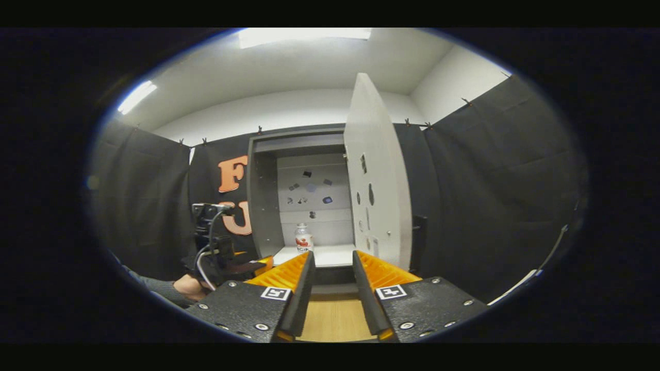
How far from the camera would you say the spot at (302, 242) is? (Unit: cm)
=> 66.3
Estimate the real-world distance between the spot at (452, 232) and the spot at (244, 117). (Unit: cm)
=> 257.0
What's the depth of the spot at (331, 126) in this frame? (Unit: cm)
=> 120.9
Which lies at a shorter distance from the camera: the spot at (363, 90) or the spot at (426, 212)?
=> spot at (363, 90)
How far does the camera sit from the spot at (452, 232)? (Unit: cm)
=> 97.6
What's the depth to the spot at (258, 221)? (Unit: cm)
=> 61.7
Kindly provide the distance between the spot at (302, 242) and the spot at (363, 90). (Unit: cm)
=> 65.2
